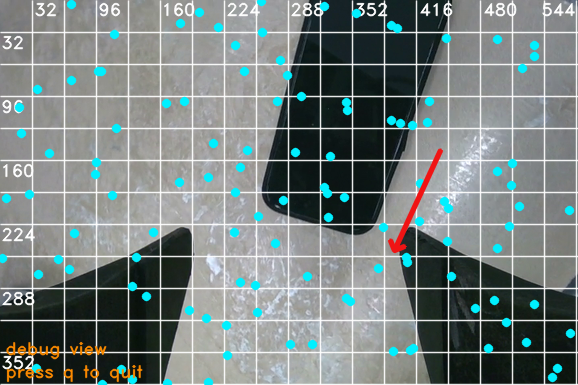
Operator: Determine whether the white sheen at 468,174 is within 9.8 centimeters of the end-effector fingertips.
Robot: no
